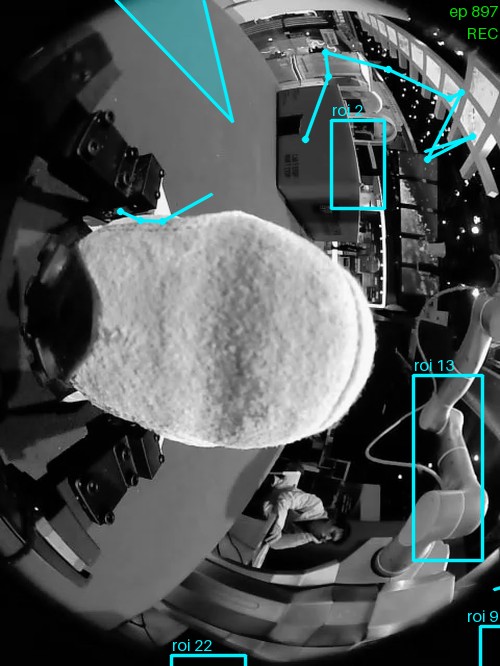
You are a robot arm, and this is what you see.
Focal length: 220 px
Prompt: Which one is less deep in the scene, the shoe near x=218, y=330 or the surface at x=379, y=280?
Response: The shoe near x=218, y=330.

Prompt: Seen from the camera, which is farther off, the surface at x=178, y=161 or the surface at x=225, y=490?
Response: The surface at x=225, y=490.

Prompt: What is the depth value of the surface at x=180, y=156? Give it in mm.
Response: 129 millimeters.

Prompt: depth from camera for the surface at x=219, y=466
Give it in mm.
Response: 234 millimeters.

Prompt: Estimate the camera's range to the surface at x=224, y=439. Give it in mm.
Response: 54 millimeters.

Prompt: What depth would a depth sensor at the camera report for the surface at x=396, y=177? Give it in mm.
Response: 3593 millimeters.

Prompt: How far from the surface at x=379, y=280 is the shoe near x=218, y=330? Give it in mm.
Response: 5937 millimeters.

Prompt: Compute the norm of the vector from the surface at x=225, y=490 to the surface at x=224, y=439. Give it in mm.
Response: 290 millimeters.

